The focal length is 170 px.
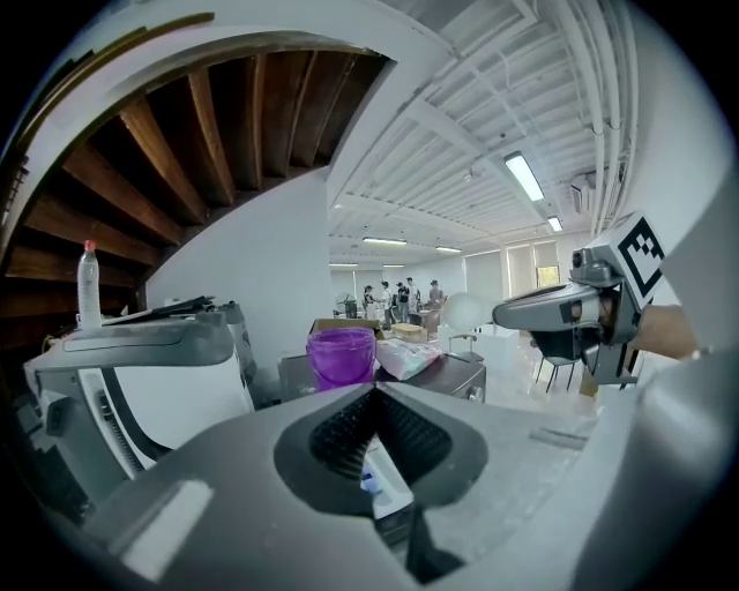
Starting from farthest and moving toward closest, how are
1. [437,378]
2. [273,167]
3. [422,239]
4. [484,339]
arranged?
1. [422,239]
2. [484,339]
3. [273,167]
4. [437,378]

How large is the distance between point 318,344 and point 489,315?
12.32 inches

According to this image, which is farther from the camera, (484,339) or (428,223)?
(428,223)

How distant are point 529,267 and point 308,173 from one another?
527.6 centimetres

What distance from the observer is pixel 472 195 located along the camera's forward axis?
2334mm

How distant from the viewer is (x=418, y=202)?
269.1 centimetres

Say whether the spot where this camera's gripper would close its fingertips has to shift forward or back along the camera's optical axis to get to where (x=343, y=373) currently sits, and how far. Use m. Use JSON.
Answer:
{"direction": "forward", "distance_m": 0.247}

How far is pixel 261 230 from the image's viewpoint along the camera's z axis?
4.353ft

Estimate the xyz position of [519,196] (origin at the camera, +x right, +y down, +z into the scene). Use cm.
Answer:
(215.3, -147.6, 188.0)

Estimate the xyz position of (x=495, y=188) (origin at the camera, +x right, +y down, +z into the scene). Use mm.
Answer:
(1860, -1632, 2028)

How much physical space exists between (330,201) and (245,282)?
1515 mm

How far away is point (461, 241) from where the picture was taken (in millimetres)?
4684

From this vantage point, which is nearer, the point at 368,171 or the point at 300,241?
the point at 300,241

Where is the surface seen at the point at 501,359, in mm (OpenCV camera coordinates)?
(2018, 954, 2255)

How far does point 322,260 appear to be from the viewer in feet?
5.481

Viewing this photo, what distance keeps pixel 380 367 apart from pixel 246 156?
1462 millimetres

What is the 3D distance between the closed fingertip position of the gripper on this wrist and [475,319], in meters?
0.132

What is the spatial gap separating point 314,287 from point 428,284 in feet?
14.212

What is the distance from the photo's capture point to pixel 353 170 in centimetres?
153.2

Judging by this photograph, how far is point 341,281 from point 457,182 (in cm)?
372.7

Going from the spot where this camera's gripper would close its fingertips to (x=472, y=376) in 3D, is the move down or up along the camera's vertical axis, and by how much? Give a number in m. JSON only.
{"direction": "down", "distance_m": 0.173}

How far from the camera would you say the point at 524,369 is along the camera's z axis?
7.079 ft

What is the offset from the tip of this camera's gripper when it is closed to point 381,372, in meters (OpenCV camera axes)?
(0.026, 0.185, 0.424)

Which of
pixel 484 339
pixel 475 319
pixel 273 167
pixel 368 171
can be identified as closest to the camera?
pixel 475 319

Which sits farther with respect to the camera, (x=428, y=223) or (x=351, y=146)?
(x=428, y=223)

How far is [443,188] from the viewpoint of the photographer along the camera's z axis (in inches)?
87.48

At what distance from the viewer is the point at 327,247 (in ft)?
5.561
